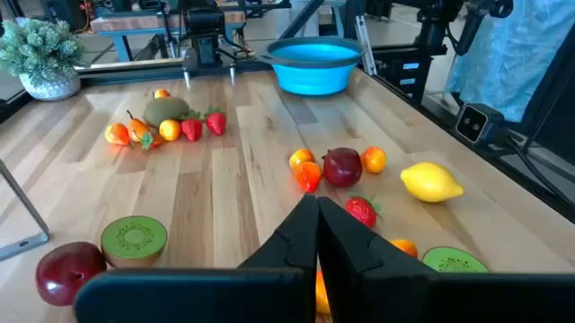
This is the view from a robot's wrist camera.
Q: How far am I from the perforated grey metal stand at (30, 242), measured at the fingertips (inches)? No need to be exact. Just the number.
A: 13
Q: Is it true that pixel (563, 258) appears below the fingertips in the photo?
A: yes
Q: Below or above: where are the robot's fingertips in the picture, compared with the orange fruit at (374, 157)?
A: below
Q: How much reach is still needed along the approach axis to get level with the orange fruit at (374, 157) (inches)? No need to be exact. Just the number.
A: 10
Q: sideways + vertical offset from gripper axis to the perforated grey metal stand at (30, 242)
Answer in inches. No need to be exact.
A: 11 left and 5 down
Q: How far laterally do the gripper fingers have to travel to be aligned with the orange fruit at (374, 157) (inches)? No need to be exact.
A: 4 right
